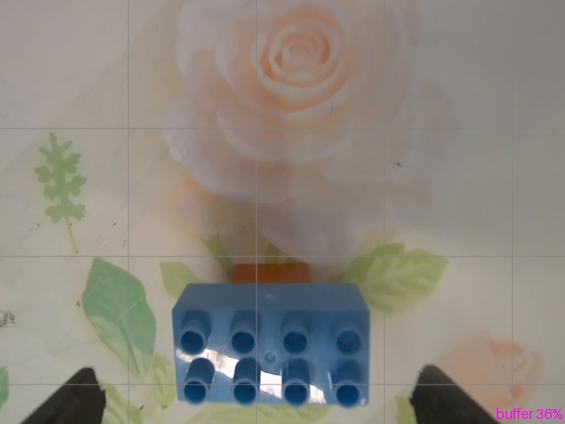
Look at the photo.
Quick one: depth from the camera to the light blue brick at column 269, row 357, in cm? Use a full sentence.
Measured from the camera, the light blue brick at column 269, row 357 is 11.0 centimetres away.
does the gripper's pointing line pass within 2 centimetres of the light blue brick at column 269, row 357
yes
